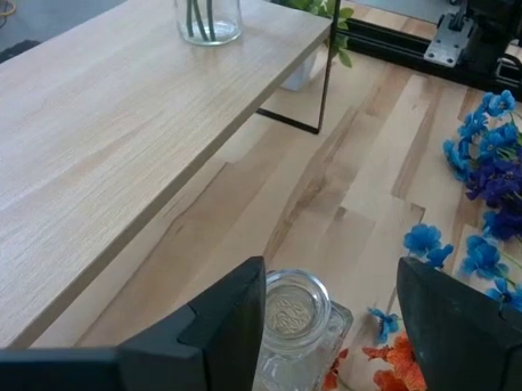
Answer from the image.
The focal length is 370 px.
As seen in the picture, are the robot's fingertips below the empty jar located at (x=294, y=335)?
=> Nope
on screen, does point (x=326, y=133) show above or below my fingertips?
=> Above
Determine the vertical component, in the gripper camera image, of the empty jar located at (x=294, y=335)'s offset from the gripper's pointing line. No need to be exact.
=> Down by 0.07 m
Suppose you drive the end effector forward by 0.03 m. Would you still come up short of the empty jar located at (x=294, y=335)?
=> Yep
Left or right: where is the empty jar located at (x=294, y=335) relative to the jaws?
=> Left
